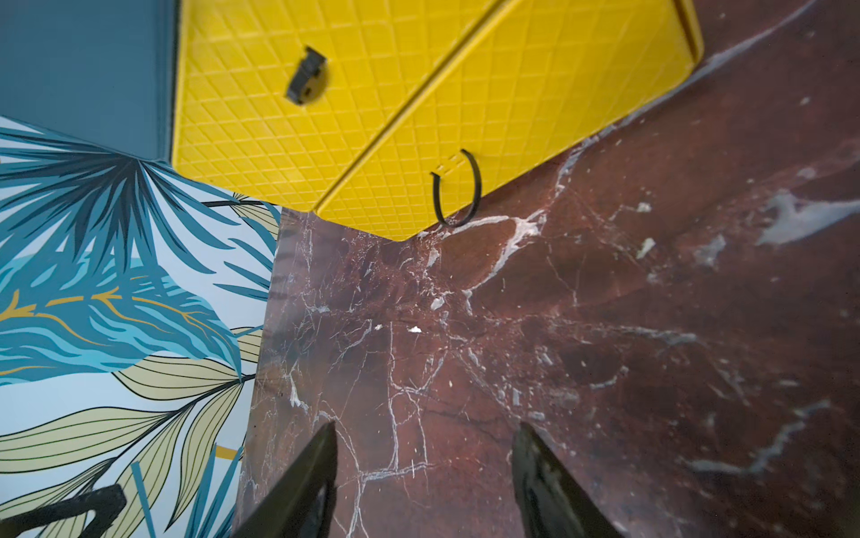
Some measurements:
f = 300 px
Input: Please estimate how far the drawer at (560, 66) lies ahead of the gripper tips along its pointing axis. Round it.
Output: 6 centimetres.
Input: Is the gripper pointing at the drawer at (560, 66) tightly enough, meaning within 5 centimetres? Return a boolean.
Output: False
